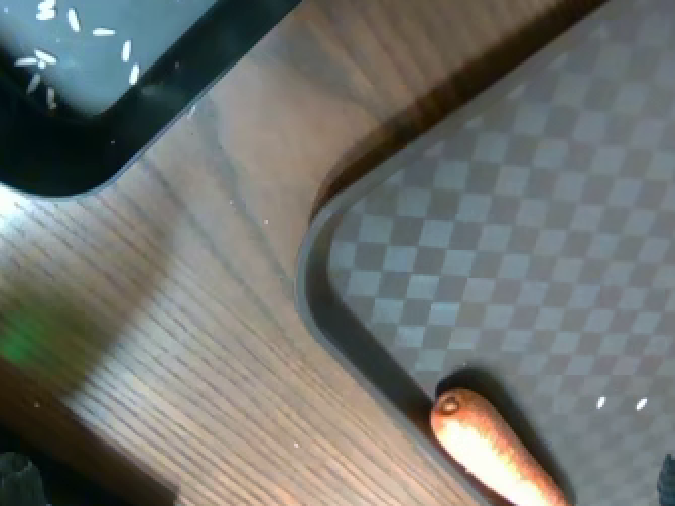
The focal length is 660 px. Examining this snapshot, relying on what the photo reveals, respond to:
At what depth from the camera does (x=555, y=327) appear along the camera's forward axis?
0.964 feet

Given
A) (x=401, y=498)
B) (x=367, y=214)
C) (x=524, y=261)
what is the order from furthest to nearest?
(x=401, y=498), (x=524, y=261), (x=367, y=214)

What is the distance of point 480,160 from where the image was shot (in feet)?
0.809

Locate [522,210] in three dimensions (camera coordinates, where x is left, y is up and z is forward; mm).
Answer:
(-74, 17, 260)

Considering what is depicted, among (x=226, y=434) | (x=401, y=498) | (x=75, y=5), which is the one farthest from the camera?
(x=401, y=498)

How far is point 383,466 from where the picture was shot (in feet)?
1.063

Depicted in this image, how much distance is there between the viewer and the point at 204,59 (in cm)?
20.0

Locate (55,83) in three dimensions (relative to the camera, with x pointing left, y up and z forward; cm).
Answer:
(8.8, 5.3, 20.6)

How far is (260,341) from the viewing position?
0.897 feet

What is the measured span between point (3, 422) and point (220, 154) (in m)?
0.151

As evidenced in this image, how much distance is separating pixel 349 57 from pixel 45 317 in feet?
0.495

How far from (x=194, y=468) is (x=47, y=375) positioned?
3.21 inches

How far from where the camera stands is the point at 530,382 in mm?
309

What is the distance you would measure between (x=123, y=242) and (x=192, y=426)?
0.096 m

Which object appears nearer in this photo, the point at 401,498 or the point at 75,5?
the point at 75,5

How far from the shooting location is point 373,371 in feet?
0.940

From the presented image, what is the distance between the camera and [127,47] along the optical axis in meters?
0.204

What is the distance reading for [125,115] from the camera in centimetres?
20.8

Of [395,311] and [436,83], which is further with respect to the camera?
[395,311]

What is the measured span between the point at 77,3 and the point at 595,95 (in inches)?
7.07

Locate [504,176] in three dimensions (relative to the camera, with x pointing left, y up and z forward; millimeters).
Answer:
(-65, 29, 252)

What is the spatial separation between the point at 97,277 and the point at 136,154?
0.074 meters

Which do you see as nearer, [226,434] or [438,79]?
[438,79]
